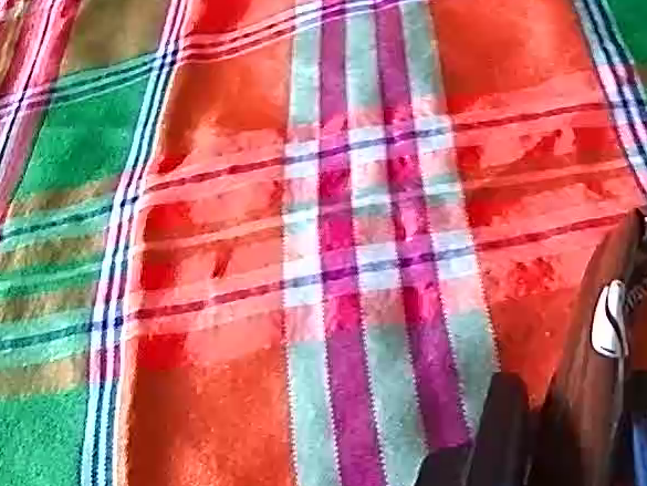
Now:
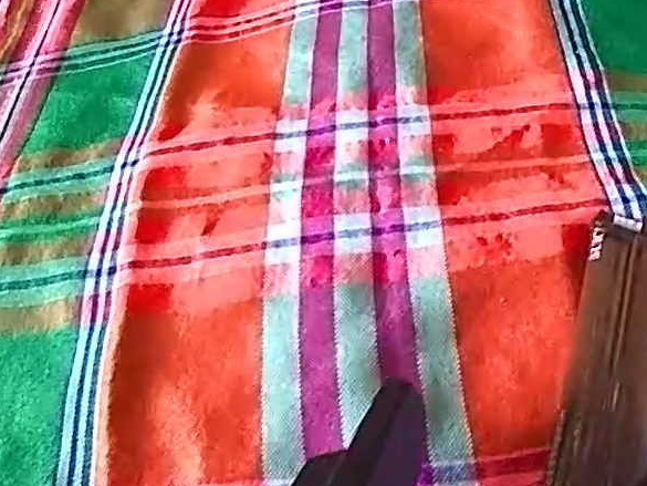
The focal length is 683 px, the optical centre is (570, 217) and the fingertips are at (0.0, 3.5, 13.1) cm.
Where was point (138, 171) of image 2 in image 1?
[139, 208]
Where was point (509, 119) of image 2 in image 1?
[537, 124]
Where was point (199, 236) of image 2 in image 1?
[210, 278]
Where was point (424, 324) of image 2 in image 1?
[466, 366]
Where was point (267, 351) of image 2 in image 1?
[295, 405]
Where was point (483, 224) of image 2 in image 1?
[521, 246]
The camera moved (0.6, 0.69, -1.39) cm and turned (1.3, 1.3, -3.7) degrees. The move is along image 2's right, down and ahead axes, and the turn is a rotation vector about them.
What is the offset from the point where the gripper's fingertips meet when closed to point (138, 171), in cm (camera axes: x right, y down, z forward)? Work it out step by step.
Match in image 1: (139, 208)
Lens distortion: too large to triangulate
Depth ≈ 15.9 cm
Right of the camera ≈ -11.8 cm
Down from the camera ≈ -1.3 cm
Offset = (right, down, depth) − fingertips = (-11.8, -1.3, 15.9) − (0.0, 3.5, 13.1) = (-11.8, -4.8, 2.8) cm
Would the fingertips close on that exact spot? no
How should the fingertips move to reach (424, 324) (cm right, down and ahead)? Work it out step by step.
Match in image 1: (466, 366)
Lens distortion: small
With the camera's turn undone = (466, 366) rotated by (-1.3, -1.3, 3.7) degrees = (440, 375)
Parallax in y = 375 − 324 = 51 px
Pixels from centre = 375 − 217 = 158 px
Depth = (focal length × move down − pixels from centre × move ahead) ÷ parallax = (683 × 0.69 − 158 × (-1.39)) ÷ 51 = (471.27 − (-219.62)) ÷ 51 = 690.89 ÷ 51 = 13.5 cm
Right of the camera = (x − centre x) × depth ÷ focal length = (424 − 570) × 13.5 ÷ 683 = -2.9 cm
Down from the camera = (y − centre y) × depth ÷ focal length = (324 − 217) × 13.5 ÷ 683 = 2.1 cm
Offset = (right, down, depth) − fingertips = (-2.9, 2.1, 13.5) − (0.0, 3.5, 13.1) = (-2.9, -1.4, 0.4) cm
Would the fingertips close on that exact spot? maybe
